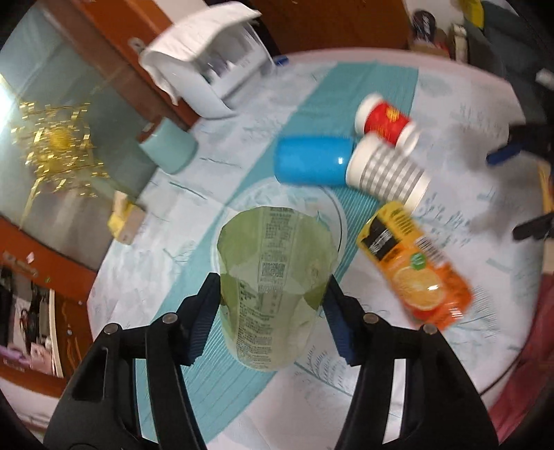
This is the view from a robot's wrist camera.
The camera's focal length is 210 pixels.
<question>Determine whether the translucent green cup at pixel [274, 287] is located at a distance greater than 5 centimetres from the camera.</question>
<answer>yes</answer>
<question>Which is farther out, the spot at [242, 194] or the spot at [395, 320]?</question>
<answer>the spot at [242, 194]</answer>
<question>What's the camera's distance to the spot at [187, 240]?</question>
<answer>about 39.9 centimetres</answer>
<question>what depth is the spot at [139, 310] at</question>
<answer>about 37.6 centimetres</answer>
<question>Is the spot at [174, 93] or the spot at [307, 306] the nearer one?</question>
<answer>the spot at [307, 306]</answer>
